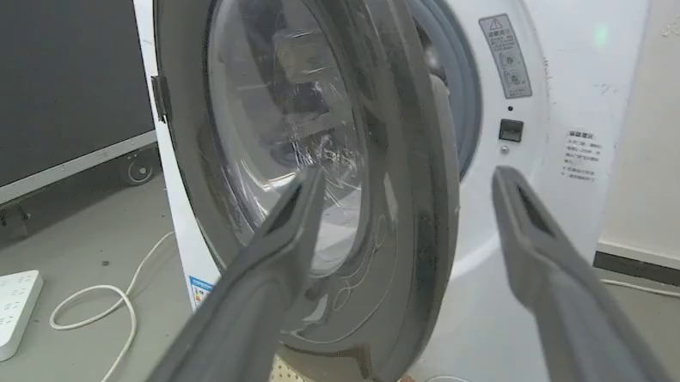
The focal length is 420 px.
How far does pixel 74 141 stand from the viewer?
1201 mm

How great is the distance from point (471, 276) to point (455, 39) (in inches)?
10.43

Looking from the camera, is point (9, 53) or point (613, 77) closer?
point (613, 77)

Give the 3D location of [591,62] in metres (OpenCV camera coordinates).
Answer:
(0.212, -0.109, 0.323)

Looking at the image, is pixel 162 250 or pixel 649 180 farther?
pixel 162 250

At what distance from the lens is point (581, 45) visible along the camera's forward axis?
1.057 ft

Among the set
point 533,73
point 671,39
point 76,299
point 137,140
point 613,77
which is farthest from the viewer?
point 137,140

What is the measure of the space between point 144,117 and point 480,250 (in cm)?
118.2

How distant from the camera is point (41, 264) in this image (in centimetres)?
109.9

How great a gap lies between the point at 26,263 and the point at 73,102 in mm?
416

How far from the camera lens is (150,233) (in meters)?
1.199

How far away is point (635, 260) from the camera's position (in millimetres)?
869

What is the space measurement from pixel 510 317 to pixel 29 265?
111.9cm

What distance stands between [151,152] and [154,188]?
0.121 m

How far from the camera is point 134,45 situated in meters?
1.251

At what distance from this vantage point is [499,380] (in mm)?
519

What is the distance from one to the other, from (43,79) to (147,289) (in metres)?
0.588

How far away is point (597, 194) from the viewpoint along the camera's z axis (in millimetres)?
363

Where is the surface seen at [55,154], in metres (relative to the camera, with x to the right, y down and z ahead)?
(-0.730, -0.098, 1.165)

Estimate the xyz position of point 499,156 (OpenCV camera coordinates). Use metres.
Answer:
(0.164, -0.035, 0.417)

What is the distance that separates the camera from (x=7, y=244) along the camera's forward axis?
119.5cm

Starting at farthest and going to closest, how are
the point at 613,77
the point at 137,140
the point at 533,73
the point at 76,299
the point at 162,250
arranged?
the point at 137,140 → the point at 162,250 → the point at 76,299 → the point at 533,73 → the point at 613,77

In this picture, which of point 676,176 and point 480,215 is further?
point 676,176
